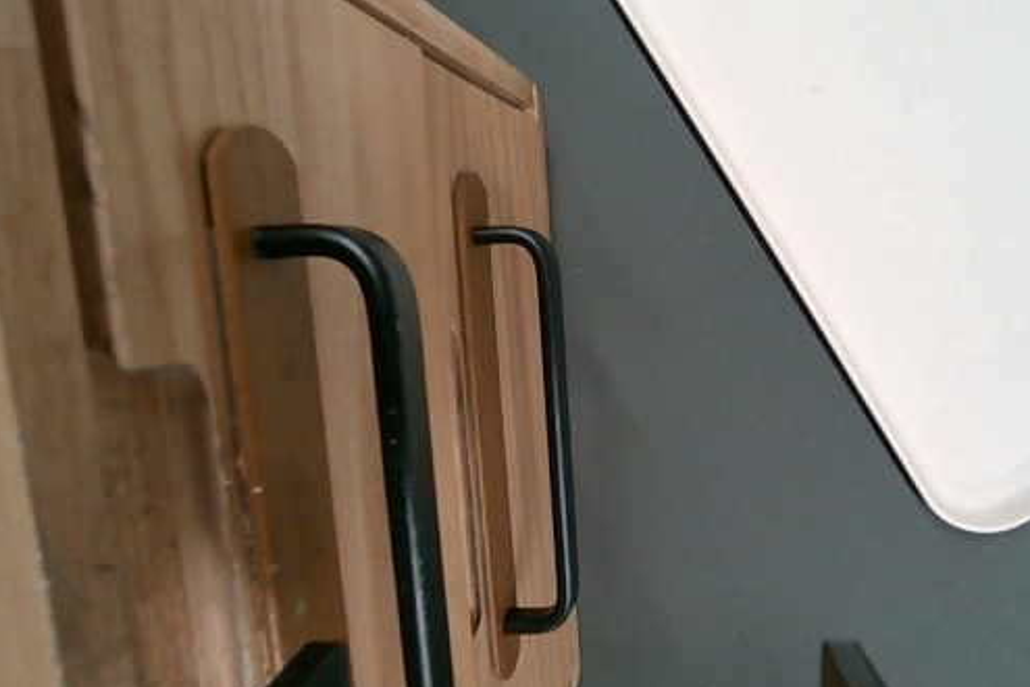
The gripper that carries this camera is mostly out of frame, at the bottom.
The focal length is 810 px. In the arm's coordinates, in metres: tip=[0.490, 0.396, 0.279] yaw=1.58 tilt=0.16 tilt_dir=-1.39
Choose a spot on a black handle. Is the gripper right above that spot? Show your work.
Black handle: at (369, 257)
Where the gripper would land: (697, 394)
Error right in the picture ≈ -0.046 m
Error up in the picture ≈ 0.077 m
Picture right, in the arm's axes = (cos(yaw), sin(yaw)) = (cos(1.58), sin(1.58)) = (-0.009, 1.000)
Picture up, in the arm's axes = (-sin(yaw), cos(yaw)) = (-1.000, -0.009)
Move = error right × picture right + error up × picture up = -0.046 × (-0.009, 1.000) + 0.077 × (-1.000, -0.009) = (-0.077, -0.047) m
Goal = tip + move = (0.490, 0.396) + (-0.077, -0.047) = (0.413, 0.349) m
Length of the move = √((-0.077)² + (-0.047)²) = 0.090 m
Lined up (within 0.02 m)? 0.090 ≥ 0.02, so no
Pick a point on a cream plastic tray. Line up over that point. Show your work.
Cream plastic tray: at (983, 100)
Where the gripper would land: (697, 394)
Error right in the picture ≈ 0.142 m
Error up in the picture ≈ 0.148 m
Picture right, in the arm's axes = (cos(yaw), sin(yaw)) = (cos(1.58), sin(1.58)) = (-0.009, 1.000)
Picture up, in the arm's axes = (-sin(yaw), cos(yaw)) = (-1.000, -0.009)
Move = error right × picture right + error up × picture up = 0.142 × (-0.009, 1.000) + 0.148 × (-1.000, -0.009) = (-0.149, 0.141) m
Goal = tip + move = (0.490, 0.396) + (-0.149, 0.141) = (0.341, 0.537) m
Length of the move = √((-0.149)² + 0.141²) = 0.205 m
Already lined up (within 0.02 m)? 0.205 ≥ 0.02, so no
